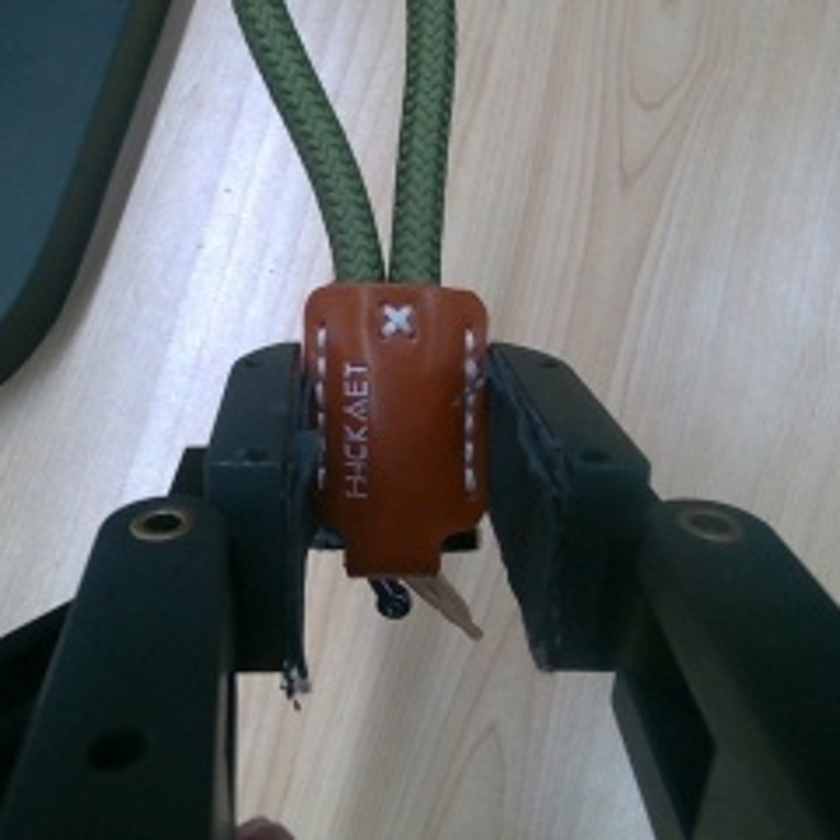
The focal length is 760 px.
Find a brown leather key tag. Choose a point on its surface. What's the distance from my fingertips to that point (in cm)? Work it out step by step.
Where the fingertips would meet: at (380, 387), depth ≈ 10.8 cm
Brown leather key tag: at (393, 337), depth ≈ 9.4 cm
Ahead = object depth - fingertip depth = 9.4 - 10.8 = -1.4 cm
Right of the fingertips ≈ 0.1 cm
Down from the fingertips ≈ -0.6 cm
Straight-line distance = √(ahead² + right² + down²) = √((-1.4)² + 0.1² + (-0.6)²) = 1.5 cm
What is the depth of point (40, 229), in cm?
24.6
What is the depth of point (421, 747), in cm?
23.0
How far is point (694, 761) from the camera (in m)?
0.064
